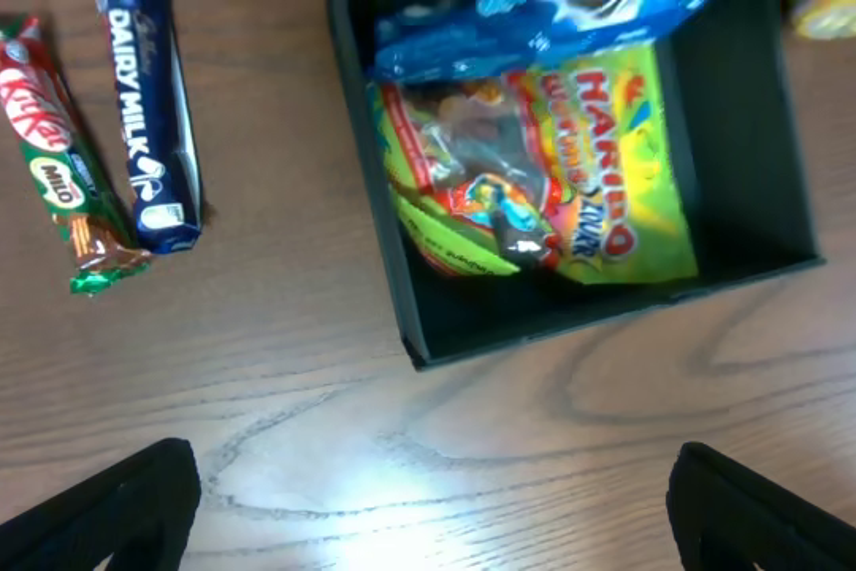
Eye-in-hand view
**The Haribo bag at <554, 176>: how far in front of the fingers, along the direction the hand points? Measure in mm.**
200 millimeters

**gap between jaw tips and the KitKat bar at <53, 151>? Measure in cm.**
25.4 centimeters

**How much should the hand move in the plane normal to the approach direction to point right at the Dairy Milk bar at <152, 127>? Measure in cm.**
left by 13.5 centimeters; up by 3.1 centimeters

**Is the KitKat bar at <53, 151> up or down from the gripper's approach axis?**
up

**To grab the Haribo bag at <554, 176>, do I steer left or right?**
right

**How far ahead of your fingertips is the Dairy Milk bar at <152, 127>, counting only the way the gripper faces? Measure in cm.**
18.9 centimeters

